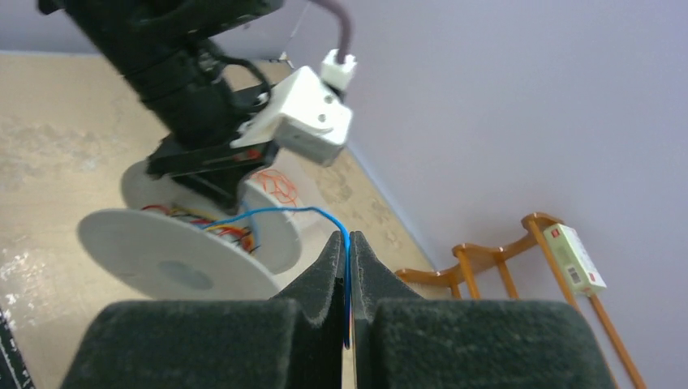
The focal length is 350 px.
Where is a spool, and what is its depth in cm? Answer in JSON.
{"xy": [180, 263], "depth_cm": 30.9}
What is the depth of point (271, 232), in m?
0.36
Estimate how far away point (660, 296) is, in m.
0.61
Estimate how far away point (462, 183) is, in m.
0.79
